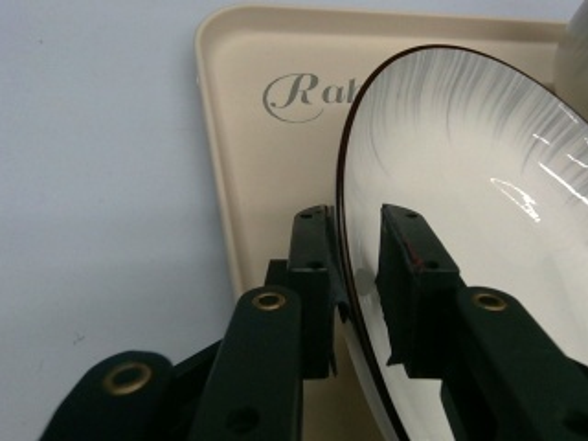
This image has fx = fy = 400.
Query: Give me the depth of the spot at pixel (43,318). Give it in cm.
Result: 13.0 cm
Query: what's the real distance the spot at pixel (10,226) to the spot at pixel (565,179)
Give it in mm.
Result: 229 mm
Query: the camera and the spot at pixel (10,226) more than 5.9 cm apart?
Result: yes
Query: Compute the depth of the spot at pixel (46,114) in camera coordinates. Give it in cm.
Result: 16.6 cm
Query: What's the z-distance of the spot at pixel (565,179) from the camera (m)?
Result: 0.180 m
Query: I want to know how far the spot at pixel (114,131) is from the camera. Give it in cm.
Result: 16.9 cm
